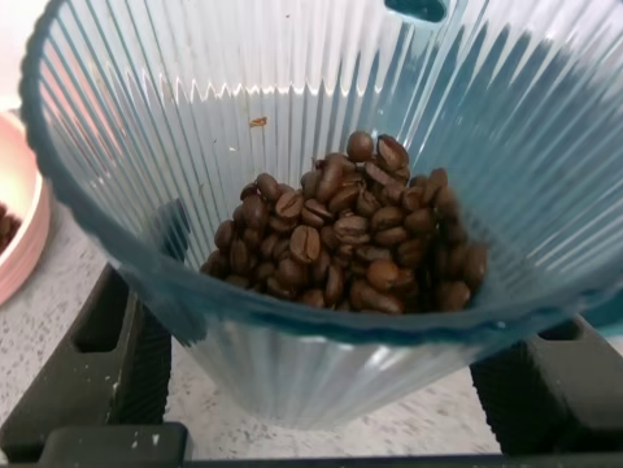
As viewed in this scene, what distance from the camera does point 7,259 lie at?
0.624ft

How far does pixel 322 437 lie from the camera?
242 mm

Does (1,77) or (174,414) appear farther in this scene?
(1,77)

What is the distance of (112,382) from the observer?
69 mm

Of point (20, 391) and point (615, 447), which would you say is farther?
point (20, 391)

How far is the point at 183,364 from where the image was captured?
0.815 ft

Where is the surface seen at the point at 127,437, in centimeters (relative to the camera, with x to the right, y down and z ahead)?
(-2.7, 3.0, 5.9)

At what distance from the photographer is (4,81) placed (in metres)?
0.30

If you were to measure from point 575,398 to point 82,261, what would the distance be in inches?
10.99

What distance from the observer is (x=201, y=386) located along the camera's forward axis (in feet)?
0.80

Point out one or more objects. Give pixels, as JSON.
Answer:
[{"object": "cup", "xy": [255, 105]}]

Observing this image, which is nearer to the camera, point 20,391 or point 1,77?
point 20,391

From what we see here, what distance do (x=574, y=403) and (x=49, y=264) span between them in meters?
0.29

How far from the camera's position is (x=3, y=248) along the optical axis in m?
0.25

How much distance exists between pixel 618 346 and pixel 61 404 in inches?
13.94

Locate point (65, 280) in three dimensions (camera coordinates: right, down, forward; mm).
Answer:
(-162, 30, 261)

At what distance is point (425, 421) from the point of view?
0.26 m

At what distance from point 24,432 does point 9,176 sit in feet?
0.84
